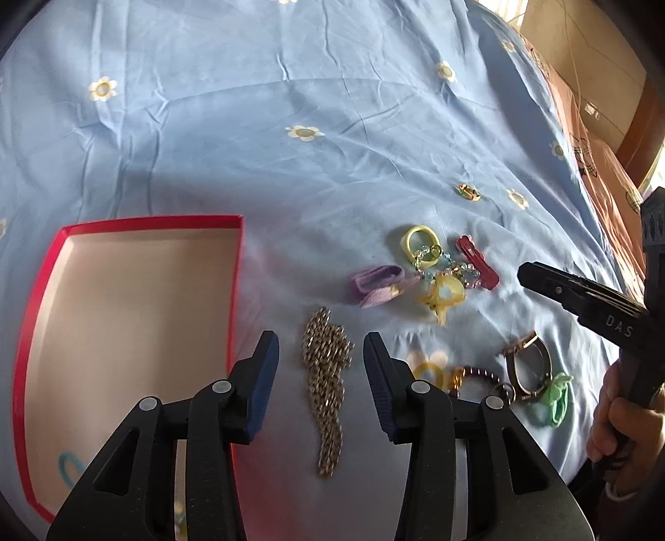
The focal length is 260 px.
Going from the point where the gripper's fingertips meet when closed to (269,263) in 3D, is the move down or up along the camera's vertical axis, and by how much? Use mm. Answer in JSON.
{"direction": "up", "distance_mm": 43}

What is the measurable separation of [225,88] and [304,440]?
42.6cm

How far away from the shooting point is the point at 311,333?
17.7cm

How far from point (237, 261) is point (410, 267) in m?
0.14

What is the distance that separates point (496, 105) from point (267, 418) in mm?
679

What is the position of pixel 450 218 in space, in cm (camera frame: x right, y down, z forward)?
(13.1, -5.6, 23.2)

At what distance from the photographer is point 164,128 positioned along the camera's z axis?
274 mm

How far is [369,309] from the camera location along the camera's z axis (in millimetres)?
189

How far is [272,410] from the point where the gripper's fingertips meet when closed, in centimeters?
6.2

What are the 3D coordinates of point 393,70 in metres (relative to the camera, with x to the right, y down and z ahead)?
(0.127, -0.353, 0.331)

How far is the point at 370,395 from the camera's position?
15.5 centimetres

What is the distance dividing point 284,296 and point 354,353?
0.218ft

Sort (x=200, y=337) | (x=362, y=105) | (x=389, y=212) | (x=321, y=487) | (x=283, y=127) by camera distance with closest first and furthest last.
(x=321, y=487) < (x=200, y=337) < (x=389, y=212) < (x=283, y=127) < (x=362, y=105)

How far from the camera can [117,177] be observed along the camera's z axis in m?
0.25

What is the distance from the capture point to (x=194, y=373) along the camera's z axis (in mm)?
149

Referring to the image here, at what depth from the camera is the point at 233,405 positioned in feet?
0.23

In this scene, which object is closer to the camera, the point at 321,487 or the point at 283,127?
the point at 321,487

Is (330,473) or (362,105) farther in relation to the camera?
(362,105)

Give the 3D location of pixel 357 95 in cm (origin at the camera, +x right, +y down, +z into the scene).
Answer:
(5.7, -27.7, 32.9)

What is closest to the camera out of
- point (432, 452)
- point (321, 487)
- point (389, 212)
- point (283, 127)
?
point (432, 452)

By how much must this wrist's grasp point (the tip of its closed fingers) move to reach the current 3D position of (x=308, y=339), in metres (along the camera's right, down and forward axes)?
(-0.009, 0.011, 0.044)

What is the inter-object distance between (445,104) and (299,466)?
21.81 inches

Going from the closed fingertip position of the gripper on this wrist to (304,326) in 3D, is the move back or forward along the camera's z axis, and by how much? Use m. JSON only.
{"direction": "forward", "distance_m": 0.050}

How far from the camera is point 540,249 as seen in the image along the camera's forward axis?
236mm

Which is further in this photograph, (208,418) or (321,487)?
(321,487)

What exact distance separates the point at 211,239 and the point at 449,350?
21.3 cm

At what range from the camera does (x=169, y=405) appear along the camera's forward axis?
0.225 feet
